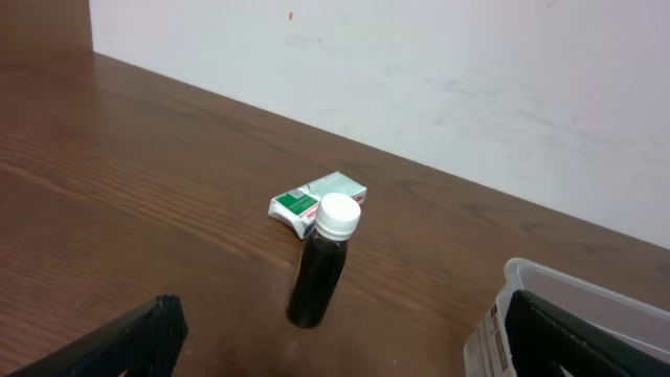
Checking: how far is the white cap near (338, 215) from my camera right now?
Answer:
23.0 centimeters or so.
The white wall near (420, 72) is how far from the camera?
Answer:
Around 54.4 centimeters.
Is the spot at (73, 202) more than 10 centimeters from where the picture was taken?
Answer:
Yes.
distance from the white cap near (338, 215) to the white wall near (420, 72)?
Answer:
approx 39.7 centimeters
Depth reading at the spot at (533, 318)?
Answer:
Maybe 7.6 centimeters.
